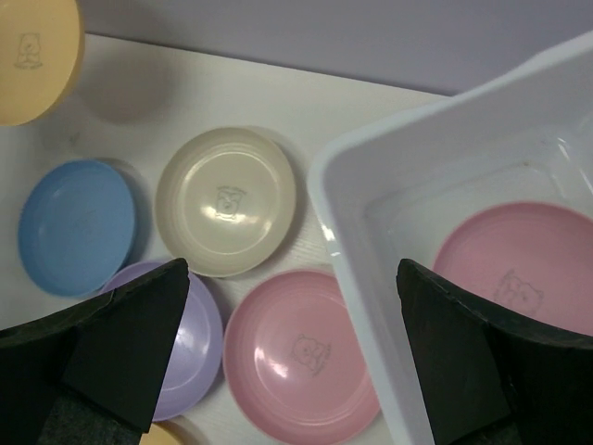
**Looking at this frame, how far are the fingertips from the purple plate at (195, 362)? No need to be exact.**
Approximately 38 cm

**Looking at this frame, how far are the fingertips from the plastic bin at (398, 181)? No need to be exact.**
Approximately 31 cm

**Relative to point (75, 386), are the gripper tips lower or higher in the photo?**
Higher

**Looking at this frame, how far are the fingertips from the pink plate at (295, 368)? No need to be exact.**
Approximately 33 cm

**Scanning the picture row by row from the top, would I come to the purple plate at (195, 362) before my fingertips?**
No

